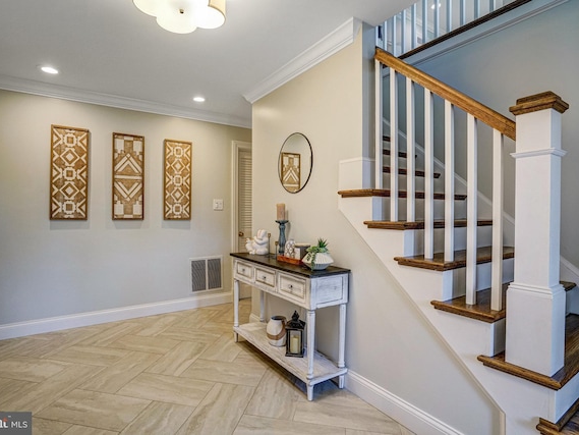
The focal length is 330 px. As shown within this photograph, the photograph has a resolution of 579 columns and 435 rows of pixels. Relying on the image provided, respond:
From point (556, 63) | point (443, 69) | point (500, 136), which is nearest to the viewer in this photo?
point (500, 136)

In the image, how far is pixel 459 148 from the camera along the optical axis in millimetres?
2561

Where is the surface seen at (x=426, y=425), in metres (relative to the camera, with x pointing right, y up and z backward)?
(0.73, -1.10, -1.75)

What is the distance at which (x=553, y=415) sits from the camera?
49.3 inches

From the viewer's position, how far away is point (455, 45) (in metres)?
2.53

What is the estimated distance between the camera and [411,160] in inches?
74.3

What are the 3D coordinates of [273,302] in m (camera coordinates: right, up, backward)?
(-0.15, -0.79, -3.06)

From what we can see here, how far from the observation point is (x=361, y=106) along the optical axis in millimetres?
2096

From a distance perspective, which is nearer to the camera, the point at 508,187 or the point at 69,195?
the point at 508,187

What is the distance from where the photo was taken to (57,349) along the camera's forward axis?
2803mm

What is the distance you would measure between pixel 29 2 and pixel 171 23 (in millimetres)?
932

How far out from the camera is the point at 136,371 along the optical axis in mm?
2458

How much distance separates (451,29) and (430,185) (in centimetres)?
170

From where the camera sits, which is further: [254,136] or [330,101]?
[254,136]

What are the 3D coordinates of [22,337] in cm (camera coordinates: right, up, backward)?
(-250, -113, -306)

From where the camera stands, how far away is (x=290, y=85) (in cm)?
274

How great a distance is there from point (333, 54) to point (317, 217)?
115 centimetres

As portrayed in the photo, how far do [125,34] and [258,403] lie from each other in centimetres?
259

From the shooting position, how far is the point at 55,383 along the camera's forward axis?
227cm

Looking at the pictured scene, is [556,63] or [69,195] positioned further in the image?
[69,195]

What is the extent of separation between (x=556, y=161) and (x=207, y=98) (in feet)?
10.2

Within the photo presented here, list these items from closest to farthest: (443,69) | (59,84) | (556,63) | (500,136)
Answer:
(500,136), (556,63), (443,69), (59,84)

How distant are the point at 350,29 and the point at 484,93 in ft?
3.61
